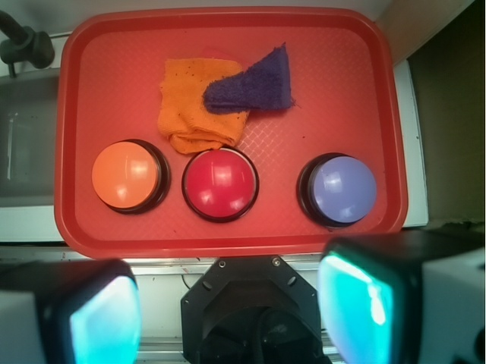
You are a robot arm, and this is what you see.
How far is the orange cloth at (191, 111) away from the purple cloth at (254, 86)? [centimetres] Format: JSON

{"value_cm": 8}

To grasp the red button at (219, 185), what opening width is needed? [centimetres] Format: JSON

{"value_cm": 9}

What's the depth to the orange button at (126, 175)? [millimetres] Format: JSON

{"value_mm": 278}

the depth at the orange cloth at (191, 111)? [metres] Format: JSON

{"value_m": 0.29}

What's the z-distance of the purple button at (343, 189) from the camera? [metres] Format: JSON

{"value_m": 0.28}

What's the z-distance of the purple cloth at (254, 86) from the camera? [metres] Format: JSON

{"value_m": 0.28}

